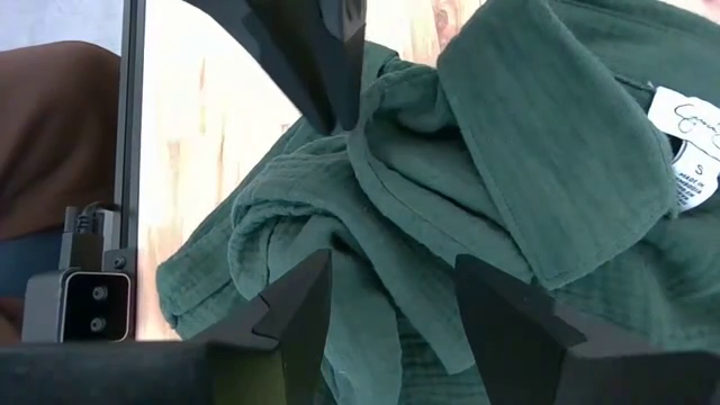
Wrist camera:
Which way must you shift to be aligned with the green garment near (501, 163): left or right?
Right.

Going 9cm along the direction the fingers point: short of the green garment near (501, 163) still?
No.

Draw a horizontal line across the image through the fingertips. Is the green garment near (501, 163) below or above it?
Above.

